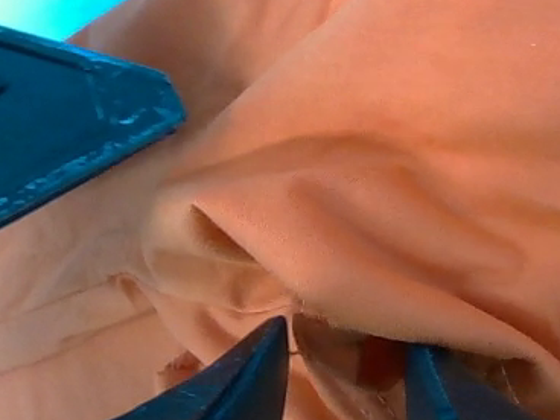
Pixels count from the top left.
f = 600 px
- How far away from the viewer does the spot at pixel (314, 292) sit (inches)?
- 5.2 in
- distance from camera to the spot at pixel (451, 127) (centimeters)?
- 12.8 cm
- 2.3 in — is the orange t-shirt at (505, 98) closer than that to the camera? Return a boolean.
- False
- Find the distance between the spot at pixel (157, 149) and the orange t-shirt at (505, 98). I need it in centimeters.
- 10.3 cm
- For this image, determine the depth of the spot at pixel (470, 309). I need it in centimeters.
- 12.5 cm
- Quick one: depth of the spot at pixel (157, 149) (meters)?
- 0.183 m
